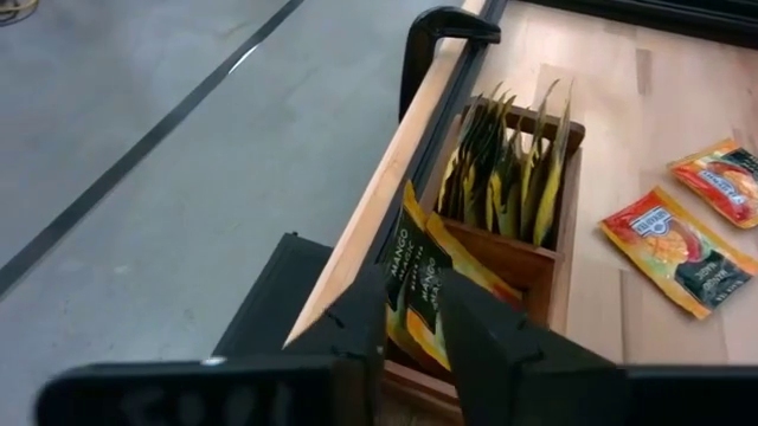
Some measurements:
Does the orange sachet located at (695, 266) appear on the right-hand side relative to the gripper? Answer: Yep
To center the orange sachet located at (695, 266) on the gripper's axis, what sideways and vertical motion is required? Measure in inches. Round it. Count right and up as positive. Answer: [7, -2]
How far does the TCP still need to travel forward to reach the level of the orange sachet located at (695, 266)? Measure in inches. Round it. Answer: 4
